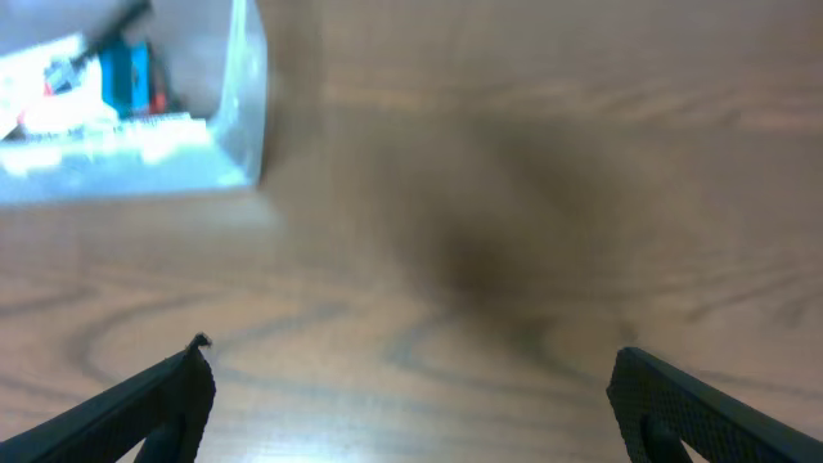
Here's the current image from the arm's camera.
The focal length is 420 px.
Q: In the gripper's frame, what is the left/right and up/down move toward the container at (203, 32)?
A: 20.3 centimeters left and 7.9 centimeters up
